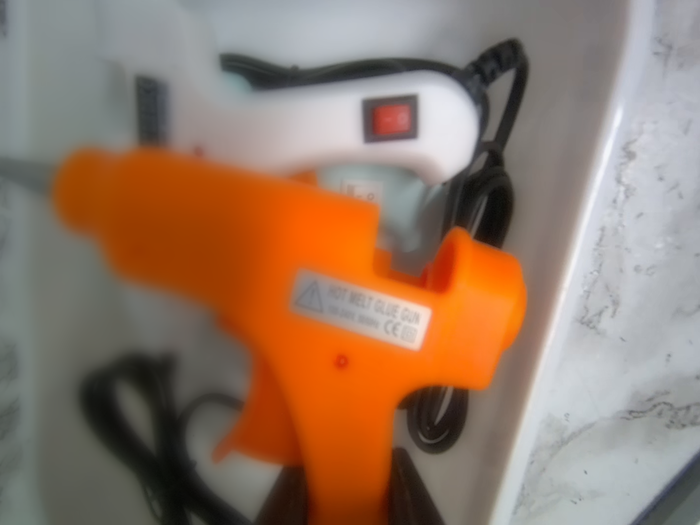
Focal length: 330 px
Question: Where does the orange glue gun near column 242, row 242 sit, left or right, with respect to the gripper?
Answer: Left.

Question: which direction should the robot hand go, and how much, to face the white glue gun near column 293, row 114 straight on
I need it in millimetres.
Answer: 13 mm to the left, then 85 mm up.

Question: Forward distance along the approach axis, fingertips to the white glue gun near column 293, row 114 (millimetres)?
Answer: Around 35 mm.

